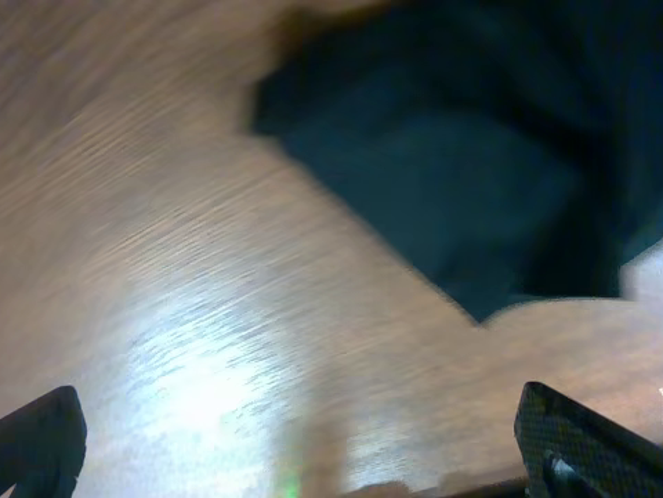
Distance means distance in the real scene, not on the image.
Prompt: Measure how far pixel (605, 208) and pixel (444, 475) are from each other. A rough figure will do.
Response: Close to 21 cm.

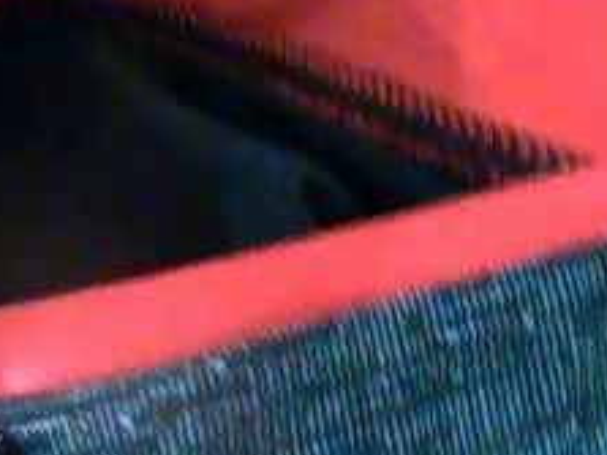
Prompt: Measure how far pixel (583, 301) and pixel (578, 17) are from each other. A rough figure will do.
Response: Close to 5 cm.

